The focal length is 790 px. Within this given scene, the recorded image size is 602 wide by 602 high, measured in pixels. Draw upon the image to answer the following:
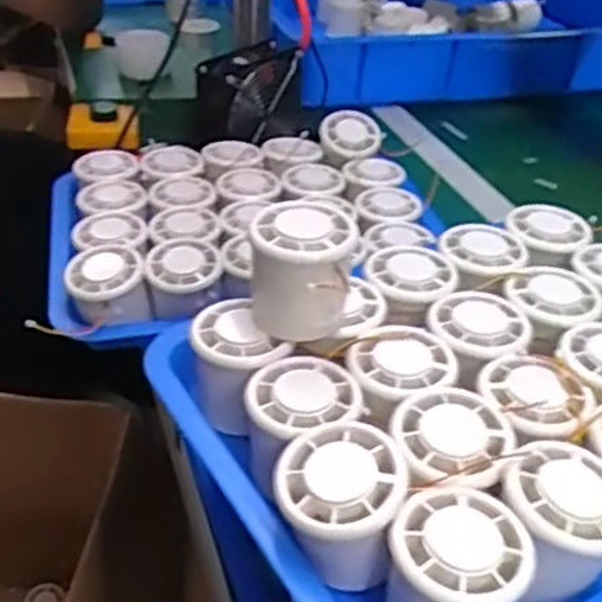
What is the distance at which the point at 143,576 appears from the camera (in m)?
1.060

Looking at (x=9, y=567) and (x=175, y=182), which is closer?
(x=175, y=182)

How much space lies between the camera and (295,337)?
1.389 ft

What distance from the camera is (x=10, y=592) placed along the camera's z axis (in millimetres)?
1218

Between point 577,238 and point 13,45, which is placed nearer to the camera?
point 577,238

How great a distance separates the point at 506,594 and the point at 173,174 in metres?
0.494

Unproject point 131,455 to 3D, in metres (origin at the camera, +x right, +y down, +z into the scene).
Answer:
(-0.249, 0.226, 1.174)

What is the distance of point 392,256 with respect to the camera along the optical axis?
1.628 feet

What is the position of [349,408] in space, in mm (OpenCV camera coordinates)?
(24, 52, 389)

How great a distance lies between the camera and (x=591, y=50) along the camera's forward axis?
1.068m

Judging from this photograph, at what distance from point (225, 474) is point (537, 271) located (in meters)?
0.235

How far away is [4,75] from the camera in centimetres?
181.8

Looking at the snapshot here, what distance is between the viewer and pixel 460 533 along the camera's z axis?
0.329 metres

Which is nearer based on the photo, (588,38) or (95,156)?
(95,156)

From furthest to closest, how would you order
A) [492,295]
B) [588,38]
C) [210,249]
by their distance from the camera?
1. [588,38]
2. [210,249]
3. [492,295]

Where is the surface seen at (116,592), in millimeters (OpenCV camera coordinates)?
(-241, 380, 1050)

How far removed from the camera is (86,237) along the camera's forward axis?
60.5 cm

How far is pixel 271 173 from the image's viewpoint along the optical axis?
28.88 inches

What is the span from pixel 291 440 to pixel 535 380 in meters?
0.134

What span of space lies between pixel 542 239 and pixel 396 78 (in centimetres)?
55.3

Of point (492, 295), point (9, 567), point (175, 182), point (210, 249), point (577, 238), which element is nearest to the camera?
point (492, 295)

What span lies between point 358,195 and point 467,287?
23.8 cm

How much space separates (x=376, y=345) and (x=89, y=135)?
18.62 inches
